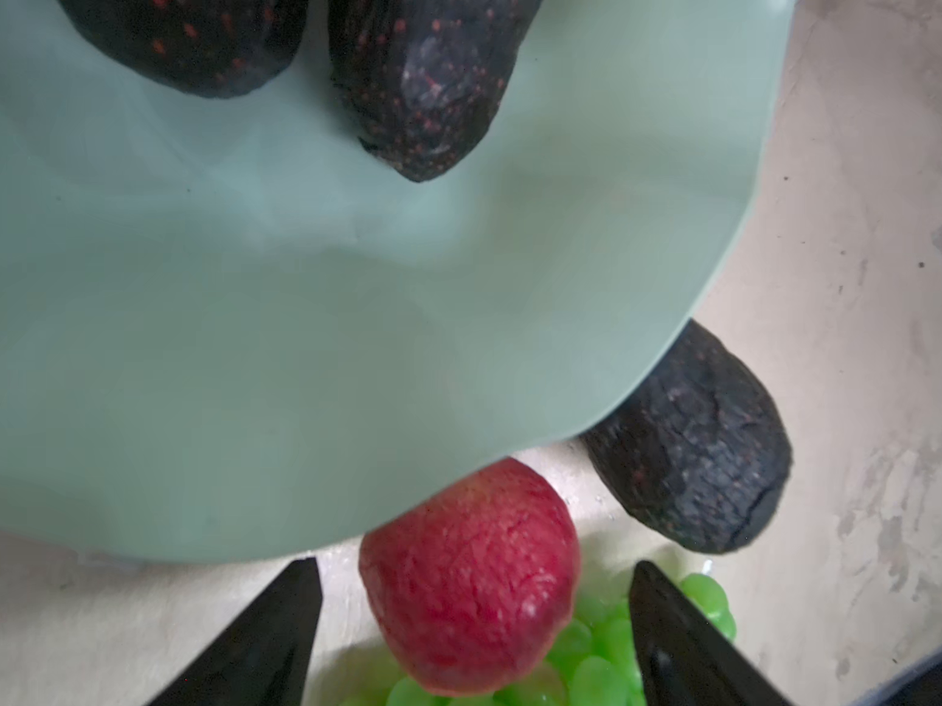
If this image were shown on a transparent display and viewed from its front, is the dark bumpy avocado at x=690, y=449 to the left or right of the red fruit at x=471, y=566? Right.
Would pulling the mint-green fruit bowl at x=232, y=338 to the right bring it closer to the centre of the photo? Yes.
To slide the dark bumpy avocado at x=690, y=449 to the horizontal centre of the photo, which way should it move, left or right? Left.
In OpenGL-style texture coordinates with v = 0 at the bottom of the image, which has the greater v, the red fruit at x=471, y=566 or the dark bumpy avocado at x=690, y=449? The dark bumpy avocado.
